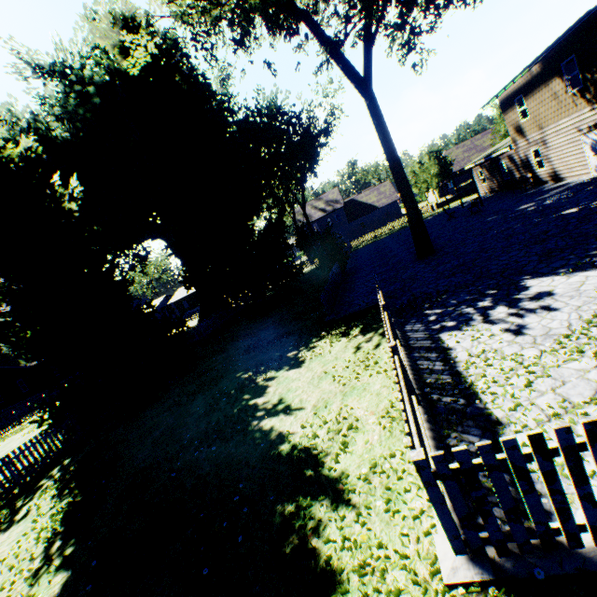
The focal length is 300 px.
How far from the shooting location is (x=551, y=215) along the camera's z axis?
1288cm

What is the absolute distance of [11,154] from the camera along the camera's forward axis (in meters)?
12.3

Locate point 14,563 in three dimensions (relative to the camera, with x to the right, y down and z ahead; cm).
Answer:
(-610, 570, 641)

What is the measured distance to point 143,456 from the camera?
8609 millimetres

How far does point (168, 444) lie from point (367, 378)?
608 centimetres

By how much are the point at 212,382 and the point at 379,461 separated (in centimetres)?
912

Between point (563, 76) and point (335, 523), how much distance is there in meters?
22.9

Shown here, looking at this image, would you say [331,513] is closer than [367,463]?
Yes

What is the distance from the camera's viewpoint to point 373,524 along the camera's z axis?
3709 millimetres

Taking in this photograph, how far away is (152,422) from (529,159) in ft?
92.1

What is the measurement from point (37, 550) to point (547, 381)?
34.7 feet

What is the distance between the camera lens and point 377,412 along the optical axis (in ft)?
18.7

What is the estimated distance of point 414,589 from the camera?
293 cm

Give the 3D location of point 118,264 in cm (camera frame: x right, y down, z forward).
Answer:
(-928, -175, 1534)

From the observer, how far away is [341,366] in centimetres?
830

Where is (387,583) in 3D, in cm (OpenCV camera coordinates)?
(91, 290, 304)

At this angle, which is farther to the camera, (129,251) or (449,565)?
(129,251)

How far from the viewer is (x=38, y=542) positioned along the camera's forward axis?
6785mm

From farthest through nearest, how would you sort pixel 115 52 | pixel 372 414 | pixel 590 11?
pixel 115 52 > pixel 590 11 > pixel 372 414

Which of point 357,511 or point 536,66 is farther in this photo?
point 536,66

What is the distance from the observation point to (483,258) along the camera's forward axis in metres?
11.5

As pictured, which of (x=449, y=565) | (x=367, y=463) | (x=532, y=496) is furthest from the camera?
(x=367, y=463)

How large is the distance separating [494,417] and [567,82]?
2044 centimetres
